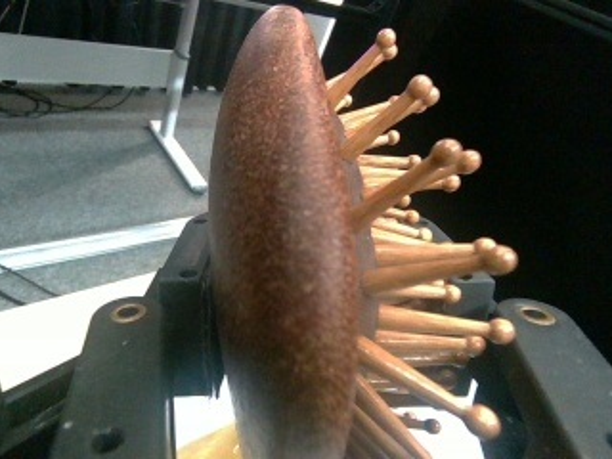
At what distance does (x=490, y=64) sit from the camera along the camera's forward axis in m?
1.142

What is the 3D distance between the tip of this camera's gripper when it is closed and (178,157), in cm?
165.2

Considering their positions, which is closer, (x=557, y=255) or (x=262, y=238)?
(x=262, y=238)

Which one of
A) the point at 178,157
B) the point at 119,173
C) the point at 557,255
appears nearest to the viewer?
the point at 557,255

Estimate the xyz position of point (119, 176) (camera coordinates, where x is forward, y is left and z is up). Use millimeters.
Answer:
(1493, 699, 197)

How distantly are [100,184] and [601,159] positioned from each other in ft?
4.799

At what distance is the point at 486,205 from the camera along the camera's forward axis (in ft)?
3.863

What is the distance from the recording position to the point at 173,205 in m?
1.480

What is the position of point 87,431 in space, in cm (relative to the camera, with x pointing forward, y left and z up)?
(4.9, 2.7, -2.5)

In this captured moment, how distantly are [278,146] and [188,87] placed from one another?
235.0 cm

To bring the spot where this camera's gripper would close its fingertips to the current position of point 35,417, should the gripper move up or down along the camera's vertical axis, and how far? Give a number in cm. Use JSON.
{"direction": "down", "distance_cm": 2.1}

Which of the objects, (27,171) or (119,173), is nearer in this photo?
(27,171)

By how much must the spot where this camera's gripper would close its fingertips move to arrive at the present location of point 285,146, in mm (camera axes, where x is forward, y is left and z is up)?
(-49, 2, 21)

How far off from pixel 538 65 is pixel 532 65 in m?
0.013

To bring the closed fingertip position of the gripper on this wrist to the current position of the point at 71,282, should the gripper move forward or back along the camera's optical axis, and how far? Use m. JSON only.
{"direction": "forward", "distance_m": 0.996}

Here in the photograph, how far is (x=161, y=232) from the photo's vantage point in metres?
1.361

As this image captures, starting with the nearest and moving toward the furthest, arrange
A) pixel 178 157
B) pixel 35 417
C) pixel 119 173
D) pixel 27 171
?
pixel 35 417 < pixel 27 171 < pixel 119 173 < pixel 178 157

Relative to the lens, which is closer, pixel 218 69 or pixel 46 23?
pixel 46 23

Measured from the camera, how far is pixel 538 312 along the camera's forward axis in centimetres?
7.9

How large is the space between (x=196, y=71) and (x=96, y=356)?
7.667ft

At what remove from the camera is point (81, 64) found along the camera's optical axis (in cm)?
138.1

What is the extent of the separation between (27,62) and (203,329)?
5.282ft

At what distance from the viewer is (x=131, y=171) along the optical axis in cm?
154.1

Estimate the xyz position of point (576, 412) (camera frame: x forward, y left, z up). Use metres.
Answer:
(0.058, -0.035, -0.024)

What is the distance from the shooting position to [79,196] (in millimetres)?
1350

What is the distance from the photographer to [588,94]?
98.8cm

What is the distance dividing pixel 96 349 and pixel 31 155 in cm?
167.9
